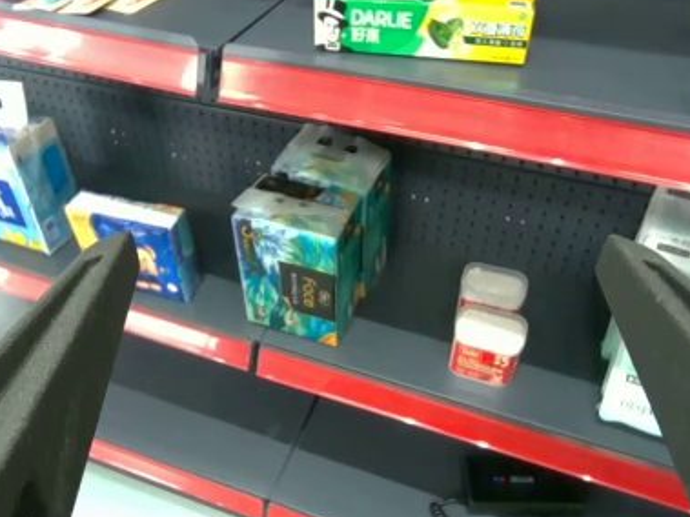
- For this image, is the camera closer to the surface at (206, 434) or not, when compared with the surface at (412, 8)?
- No.
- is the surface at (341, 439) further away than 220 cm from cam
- No.
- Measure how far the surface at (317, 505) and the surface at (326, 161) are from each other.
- Approx. 56 cm.
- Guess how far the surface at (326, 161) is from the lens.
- Approx. 75 cm.
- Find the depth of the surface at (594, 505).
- Approx. 99 cm.
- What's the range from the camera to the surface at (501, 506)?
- Approx. 96 cm.
